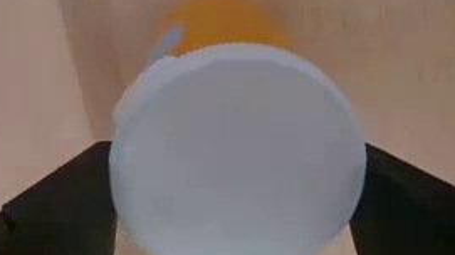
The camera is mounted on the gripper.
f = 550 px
* **the white cap grip opening (cm):** 4.3
